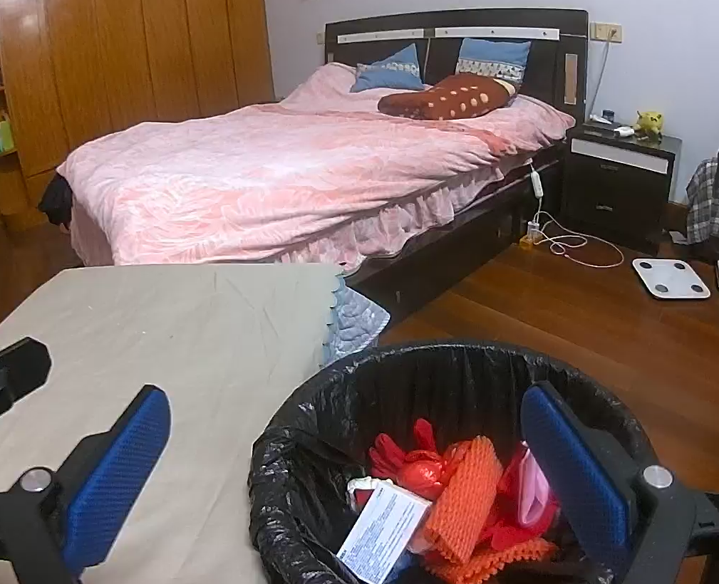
Distance of the beige cloth @ 174,331 from the lens?
1: 32 cm
2: 55 cm
3: 18 cm
4: 97 cm

2

I want to know how far the black liner @ 345,388 is from the beige cloth @ 174,331.
1: 16 cm
2: 27 cm

2

Depth-wise, pixel 471,410 or pixel 112,327: which comes first?
1: pixel 112,327
2: pixel 471,410

2

For the log: distance between pixel 471,410 and the white printed packet @ 380,530?
1: 8 cm
2: 4 cm
3: 17 cm
4: 2 cm

3

Please report the distance between the lens and the white printed packet @ 380,530.
1: 62 cm
2: 23 cm
3: 38 cm

3

What's the z-distance of the black liner @ 345,388 from the camera?
1: 30 cm
2: 44 cm

2

From the camera, how far is pixel 21,64?
1: 316 cm
2: 208 cm
3: 138 cm

2

